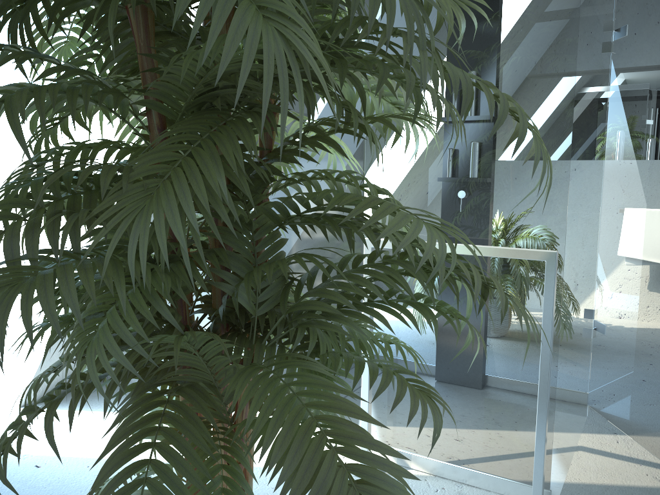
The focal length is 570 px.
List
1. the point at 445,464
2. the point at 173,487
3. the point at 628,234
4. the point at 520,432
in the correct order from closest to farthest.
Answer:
1. the point at 173,487
2. the point at 520,432
3. the point at 445,464
4. the point at 628,234

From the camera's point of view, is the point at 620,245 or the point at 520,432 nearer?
the point at 520,432

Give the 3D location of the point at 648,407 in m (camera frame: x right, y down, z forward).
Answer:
(1.27, 0.64, 2.28)

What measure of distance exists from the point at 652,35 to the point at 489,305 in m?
1.32

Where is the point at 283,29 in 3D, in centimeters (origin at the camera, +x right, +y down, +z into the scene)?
(-4, -20, 52)

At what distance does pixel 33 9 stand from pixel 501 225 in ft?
4.74

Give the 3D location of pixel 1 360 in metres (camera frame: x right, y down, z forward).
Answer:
(-0.31, 0.11, 0.53)

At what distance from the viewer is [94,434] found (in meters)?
2.37

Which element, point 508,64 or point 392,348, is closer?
point 508,64

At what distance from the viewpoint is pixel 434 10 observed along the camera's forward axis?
191 centimetres

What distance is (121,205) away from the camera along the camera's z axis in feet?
2.09

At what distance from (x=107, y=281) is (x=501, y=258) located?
4.89 feet

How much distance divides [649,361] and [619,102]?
1.10 meters

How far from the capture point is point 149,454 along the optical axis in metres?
2.20

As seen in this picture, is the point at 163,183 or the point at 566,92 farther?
the point at 566,92

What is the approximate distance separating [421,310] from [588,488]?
154cm

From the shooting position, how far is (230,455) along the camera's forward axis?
3.01 ft

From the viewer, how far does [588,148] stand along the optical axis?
8.61 feet

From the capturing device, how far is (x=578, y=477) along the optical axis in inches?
81.5

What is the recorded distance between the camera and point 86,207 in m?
0.69

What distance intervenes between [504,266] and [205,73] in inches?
54.9

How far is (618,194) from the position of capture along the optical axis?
8.16 ft

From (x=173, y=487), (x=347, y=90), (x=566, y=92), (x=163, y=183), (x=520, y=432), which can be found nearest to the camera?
(x=163, y=183)
